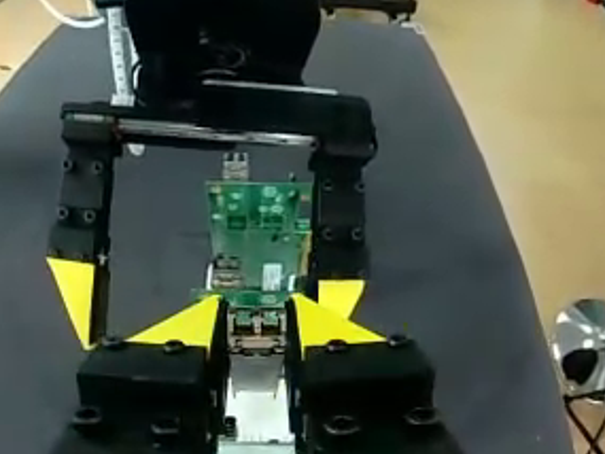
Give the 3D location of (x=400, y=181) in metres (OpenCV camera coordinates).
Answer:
(0.107, -0.048, 0.484)

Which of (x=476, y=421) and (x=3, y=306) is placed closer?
(x=476, y=421)

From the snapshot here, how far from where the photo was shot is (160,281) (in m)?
0.383

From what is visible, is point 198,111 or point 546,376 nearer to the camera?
point 198,111

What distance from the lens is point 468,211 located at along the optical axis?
46.0 cm

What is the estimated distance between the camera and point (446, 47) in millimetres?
2292

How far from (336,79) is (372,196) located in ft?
0.736

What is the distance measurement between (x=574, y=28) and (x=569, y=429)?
134.31 inches

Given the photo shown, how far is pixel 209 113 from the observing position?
0.531ft

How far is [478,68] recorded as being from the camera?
2158mm

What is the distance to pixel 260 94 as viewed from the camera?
0.167 meters

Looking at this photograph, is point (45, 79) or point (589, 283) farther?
point (589, 283)

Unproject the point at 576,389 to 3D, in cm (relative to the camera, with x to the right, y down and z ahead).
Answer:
(80.8, 52.5, 109.8)

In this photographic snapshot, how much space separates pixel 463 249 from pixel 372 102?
0.821ft

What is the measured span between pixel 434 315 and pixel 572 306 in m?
1.184

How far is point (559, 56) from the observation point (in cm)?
236.7

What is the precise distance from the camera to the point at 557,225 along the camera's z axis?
4.900 feet
